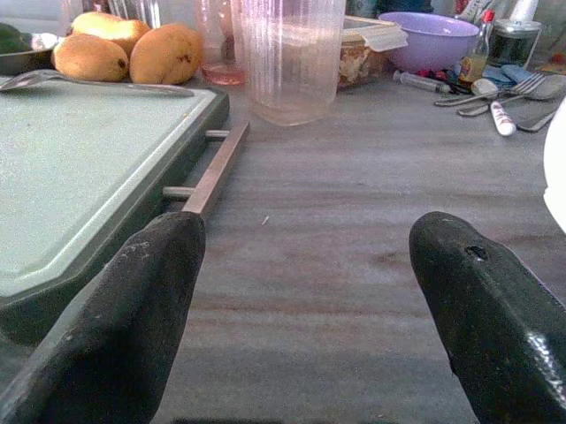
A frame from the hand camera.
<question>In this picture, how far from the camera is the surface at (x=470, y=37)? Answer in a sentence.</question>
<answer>I'd say 444 mm.</answer>
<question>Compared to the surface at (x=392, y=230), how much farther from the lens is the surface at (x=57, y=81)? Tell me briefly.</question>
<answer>By about 151 mm.</answer>
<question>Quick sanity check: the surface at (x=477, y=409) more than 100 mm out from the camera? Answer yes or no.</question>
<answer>No</answer>
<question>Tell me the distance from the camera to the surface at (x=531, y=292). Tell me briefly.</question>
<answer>61 mm or so.</answer>
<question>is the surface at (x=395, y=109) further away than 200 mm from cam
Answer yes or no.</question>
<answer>Yes</answer>
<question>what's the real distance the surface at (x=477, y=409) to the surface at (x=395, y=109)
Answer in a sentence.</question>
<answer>My estimate is 345 mm.</answer>
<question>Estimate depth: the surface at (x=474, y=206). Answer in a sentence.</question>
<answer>It's 225 mm away.</answer>
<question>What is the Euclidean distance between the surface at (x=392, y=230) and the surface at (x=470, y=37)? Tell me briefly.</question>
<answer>Looks like 371 mm.</answer>
